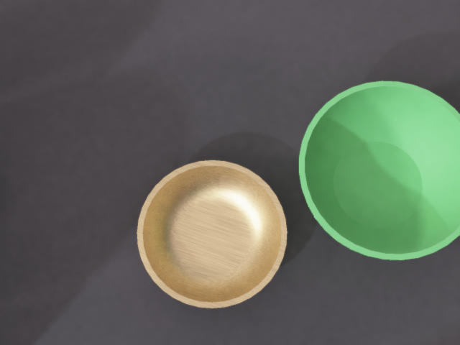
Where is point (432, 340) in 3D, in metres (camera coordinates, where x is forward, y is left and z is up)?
(0.408, -0.109, -0.091)

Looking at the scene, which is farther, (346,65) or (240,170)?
(346,65)

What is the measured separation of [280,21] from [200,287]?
16.7 centimetres

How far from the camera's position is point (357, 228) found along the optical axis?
41.5 centimetres

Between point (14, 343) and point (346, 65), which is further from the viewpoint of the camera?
point (346, 65)

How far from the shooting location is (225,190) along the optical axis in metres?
0.421

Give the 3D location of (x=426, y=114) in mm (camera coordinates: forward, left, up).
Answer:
(414, -108, 32)

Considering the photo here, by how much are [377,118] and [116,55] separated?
0.516 ft

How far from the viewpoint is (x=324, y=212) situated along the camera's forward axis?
407mm

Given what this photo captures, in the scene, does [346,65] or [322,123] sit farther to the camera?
[346,65]

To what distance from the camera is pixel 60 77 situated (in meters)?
0.444

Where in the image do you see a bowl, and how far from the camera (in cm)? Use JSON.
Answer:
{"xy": [212, 233], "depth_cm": 41.7}

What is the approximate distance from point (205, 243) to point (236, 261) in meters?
0.020

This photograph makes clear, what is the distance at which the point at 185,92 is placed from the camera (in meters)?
0.443

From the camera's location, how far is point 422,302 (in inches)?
16.26

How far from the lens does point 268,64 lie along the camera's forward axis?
44.8 centimetres

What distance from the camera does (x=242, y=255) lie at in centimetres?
41.5
